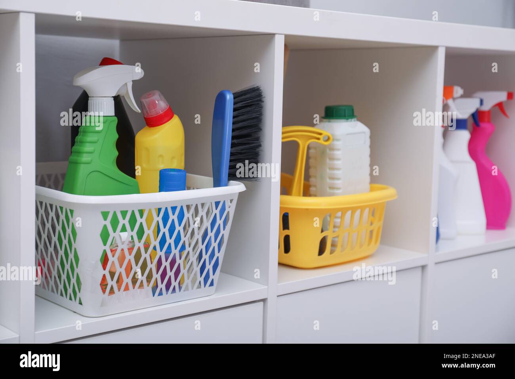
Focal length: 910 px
- depth of the yellow plastic bottle @ (157, 147)
(A) 45.3 inches
(B) 98.5 inches
- A
- Give me the range from the camera to the white plastic basket @ (114, 259).
(A) 41.4 inches
(B) 22.6 inches
- A
- Compute the depth of the green spray bottle @ (101, 138) in camera coordinates.
(A) 26.2 inches
(B) 43.3 inches
- B
